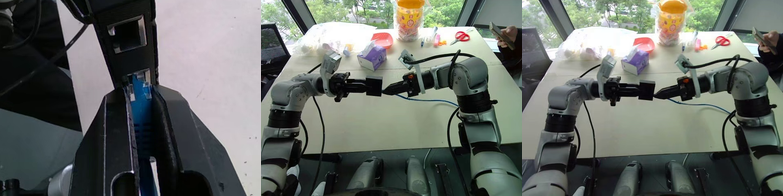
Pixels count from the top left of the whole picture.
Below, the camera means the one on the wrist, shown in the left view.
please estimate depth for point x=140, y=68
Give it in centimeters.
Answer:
9.4 cm
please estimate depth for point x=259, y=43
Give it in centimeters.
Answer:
21.8 cm
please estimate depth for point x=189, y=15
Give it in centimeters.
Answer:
27.1 cm
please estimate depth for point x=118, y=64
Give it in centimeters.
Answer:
9.4 cm
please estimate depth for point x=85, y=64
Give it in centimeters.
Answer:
30.1 cm
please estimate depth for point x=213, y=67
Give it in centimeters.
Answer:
23.4 cm
